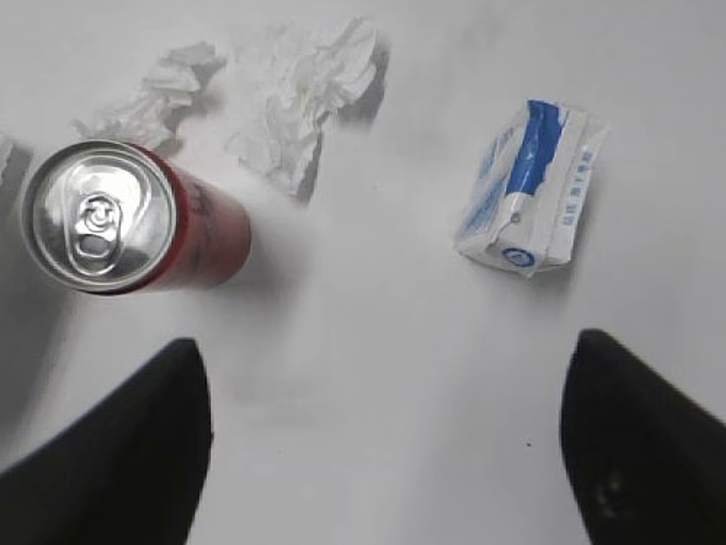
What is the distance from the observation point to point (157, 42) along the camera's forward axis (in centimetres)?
39.2

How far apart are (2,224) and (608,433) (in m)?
0.375

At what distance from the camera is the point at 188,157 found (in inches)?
15.46

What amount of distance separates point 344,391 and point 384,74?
0.175 metres

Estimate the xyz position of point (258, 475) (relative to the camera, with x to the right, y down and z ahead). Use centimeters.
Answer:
(-5.6, 10.9, 39.2)

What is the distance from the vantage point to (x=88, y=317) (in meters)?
0.394

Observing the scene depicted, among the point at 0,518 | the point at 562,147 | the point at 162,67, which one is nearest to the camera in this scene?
the point at 0,518

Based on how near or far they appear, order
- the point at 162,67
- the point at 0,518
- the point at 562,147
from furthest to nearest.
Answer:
the point at 162,67 → the point at 562,147 → the point at 0,518

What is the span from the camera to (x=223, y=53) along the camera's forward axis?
392mm

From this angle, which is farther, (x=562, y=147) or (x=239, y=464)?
(x=239, y=464)

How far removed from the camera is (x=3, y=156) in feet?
1.244

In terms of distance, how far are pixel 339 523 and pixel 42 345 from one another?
0.185 metres

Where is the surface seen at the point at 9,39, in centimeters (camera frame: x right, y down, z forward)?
(-19.1, -12.6, 39.4)

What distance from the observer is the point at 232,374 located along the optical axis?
39.2 centimetres

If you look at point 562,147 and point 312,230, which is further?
point 312,230

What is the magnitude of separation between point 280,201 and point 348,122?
0.188 ft

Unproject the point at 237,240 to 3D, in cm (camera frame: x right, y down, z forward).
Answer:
(-6.1, -1.6, 35.1)

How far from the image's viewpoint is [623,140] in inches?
15.25

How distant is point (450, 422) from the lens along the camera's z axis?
39.0 cm

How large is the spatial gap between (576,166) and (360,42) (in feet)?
0.455

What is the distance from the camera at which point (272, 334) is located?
1.286 feet

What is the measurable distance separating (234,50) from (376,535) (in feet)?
0.899

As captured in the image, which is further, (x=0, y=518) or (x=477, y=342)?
(x=477, y=342)
